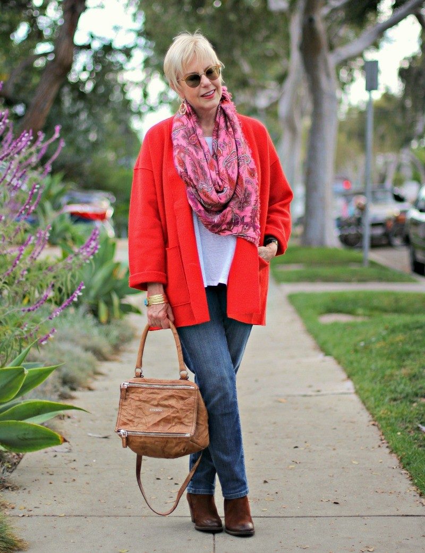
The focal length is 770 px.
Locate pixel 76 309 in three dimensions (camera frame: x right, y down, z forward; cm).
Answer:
(-138, 34, 783)

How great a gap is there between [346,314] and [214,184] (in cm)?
638

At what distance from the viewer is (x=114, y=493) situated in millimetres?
3803

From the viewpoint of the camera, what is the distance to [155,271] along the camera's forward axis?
10.3 ft

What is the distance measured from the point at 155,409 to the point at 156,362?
387 cm

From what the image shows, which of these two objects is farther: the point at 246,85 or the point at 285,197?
the point at 246,85

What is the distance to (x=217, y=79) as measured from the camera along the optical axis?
320 centimetres

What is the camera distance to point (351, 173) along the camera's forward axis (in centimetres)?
7950

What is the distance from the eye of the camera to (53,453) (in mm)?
4438

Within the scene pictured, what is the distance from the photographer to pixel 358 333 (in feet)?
24.3

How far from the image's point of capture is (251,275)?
10.3ft

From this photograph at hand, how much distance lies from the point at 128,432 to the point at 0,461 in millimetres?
1361

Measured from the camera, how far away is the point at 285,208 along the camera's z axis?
3.48m

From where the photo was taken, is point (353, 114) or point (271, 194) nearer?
point (271, 194)

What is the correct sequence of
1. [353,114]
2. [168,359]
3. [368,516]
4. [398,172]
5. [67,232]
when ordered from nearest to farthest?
[368,516] < [168,359] < [67,232] < [353,114] < [398,172]

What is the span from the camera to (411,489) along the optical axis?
147 inches

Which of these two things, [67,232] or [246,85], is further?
[246,85]

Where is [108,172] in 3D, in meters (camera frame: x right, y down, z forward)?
(-3.77, -3.76, 27.78)

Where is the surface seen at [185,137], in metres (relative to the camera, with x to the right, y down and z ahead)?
(-0.11, -0.57, 3.16)

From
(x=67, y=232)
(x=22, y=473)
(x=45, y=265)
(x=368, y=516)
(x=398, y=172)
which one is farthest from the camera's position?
(x=398, y=172)

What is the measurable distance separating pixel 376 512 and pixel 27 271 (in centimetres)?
296

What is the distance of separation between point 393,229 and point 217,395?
19.2 meters

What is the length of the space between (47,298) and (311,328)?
4.40 meters
